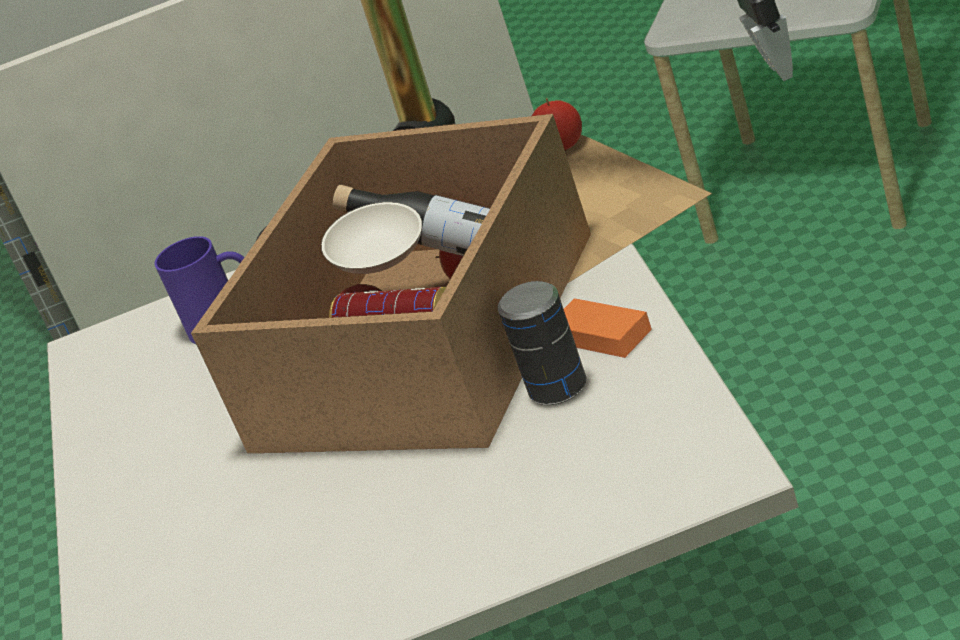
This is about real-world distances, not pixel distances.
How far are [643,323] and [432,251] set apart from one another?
39.0 centimetres

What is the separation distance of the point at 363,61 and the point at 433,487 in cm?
94.7

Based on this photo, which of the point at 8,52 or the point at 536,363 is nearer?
the point at 536,363

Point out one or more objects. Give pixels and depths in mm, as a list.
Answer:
- mug (193, 277): 2274 mm
- can (542, 342): 1953 mm

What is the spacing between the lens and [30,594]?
3481 millimetres

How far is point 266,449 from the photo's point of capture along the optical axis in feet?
6.84

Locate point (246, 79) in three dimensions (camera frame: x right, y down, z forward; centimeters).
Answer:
(-33.5, -34.5, 268.0)

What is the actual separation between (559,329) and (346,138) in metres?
0.48

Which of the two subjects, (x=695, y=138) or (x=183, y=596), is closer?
(x=183, y=596)

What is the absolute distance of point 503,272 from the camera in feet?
6.66

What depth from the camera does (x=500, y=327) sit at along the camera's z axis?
79.34 inches

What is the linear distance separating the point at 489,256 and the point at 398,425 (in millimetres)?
205

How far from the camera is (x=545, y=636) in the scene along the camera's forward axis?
2.97m

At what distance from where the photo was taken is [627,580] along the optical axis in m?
3.02

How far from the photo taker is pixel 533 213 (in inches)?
83.15

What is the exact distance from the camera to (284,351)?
1983 mm

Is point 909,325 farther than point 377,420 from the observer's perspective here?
Yes

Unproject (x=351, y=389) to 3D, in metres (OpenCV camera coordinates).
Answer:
(-0.137, 0.074, 1.985)
